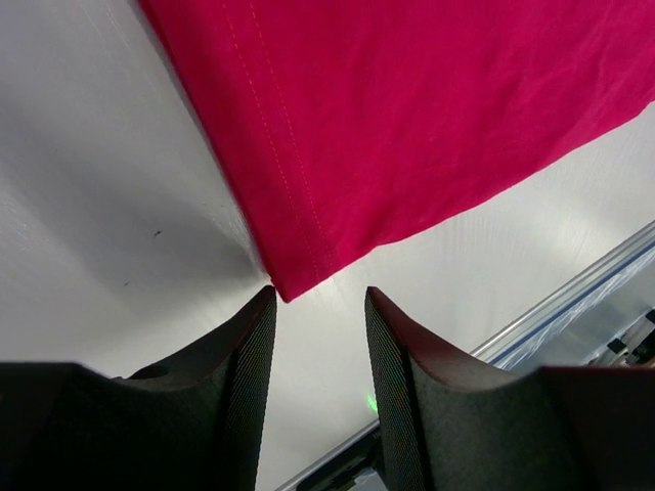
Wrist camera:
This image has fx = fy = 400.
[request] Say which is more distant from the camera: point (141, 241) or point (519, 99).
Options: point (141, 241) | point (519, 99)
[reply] point (519, 99)
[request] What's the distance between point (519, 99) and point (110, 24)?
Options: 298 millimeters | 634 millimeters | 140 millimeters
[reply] 140 millimeters
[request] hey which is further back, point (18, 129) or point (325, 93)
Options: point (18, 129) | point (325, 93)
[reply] point (325, 93)
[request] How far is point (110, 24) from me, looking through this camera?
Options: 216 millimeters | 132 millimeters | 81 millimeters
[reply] 81 millimeters
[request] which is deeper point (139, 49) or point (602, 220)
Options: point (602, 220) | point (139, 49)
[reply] point (602, 220)
